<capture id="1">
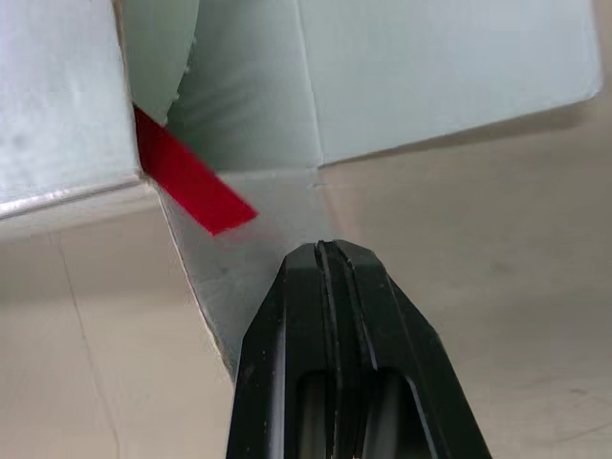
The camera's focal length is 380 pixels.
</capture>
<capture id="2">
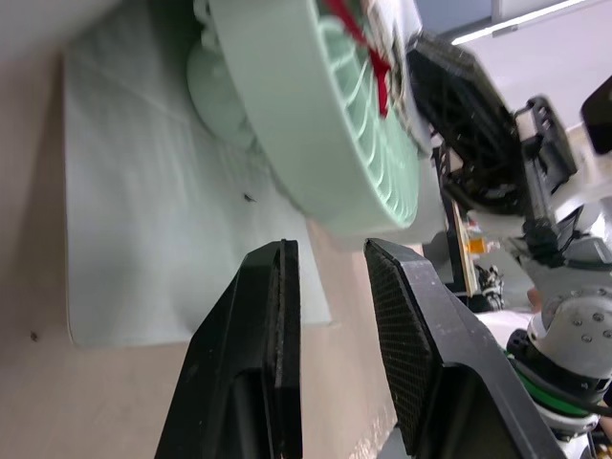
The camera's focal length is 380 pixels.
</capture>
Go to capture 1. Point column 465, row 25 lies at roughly 4 inches from the camera.
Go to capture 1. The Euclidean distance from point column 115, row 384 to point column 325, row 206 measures 6 inches.
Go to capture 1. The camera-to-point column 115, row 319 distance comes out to 8 inches.
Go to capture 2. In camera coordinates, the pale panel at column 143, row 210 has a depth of 4 inches.
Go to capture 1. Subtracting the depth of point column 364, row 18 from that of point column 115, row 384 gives 3 inches.
